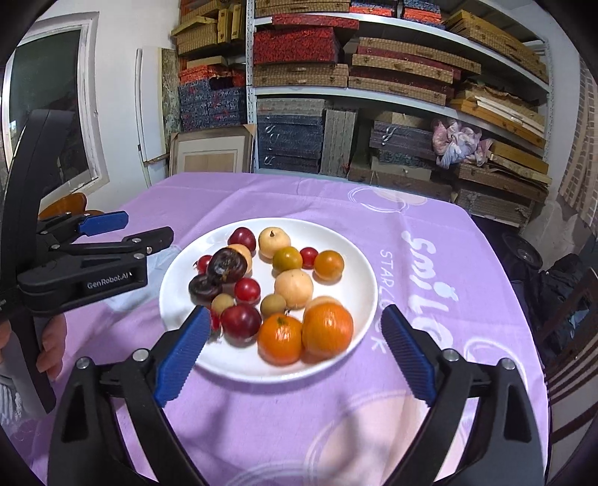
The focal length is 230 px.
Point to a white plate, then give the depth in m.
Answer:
[352, 269], 0.289 m

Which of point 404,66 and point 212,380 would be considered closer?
point 212,380

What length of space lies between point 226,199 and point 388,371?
464mm

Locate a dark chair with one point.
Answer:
(564,360)

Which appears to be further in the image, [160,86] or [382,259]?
[160,86]

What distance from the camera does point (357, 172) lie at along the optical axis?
1.219 m

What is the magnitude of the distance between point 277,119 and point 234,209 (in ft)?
3.199

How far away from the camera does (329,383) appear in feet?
0.628

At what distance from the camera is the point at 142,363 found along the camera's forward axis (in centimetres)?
6.1

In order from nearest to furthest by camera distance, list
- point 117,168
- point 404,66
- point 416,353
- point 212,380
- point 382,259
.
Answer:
point 416,353
point 212,380
point 382,259
point 404,66
point 117,168

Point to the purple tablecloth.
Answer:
[410,393]

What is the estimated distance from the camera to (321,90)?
101.3 centimetres

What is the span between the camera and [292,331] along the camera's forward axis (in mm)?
191

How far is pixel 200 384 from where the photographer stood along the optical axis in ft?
0.601

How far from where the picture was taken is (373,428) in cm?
14.9

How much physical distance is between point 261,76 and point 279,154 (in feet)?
1.635

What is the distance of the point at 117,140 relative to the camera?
3.199 ft

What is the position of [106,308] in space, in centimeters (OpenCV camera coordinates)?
(-27.9, 9.1, 24.4)

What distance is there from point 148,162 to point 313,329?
1.609 m

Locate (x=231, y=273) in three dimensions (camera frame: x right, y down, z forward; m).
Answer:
(-0.071, 0.029, 0.248)
